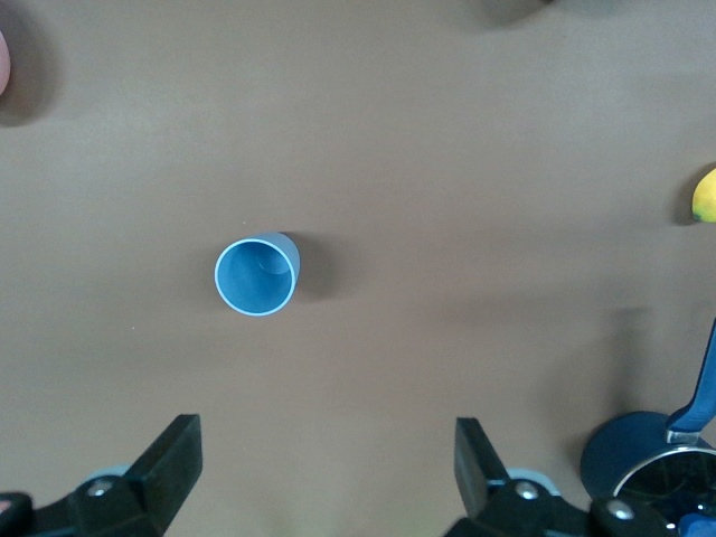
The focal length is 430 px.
range to pixel (45, 158) (mm) ... 497
range to pixel (250, 335) (mm) ... 552
range to pixel (508, 430) (mm) ... 584
range to pixel (0, 389) (mm) ... 577
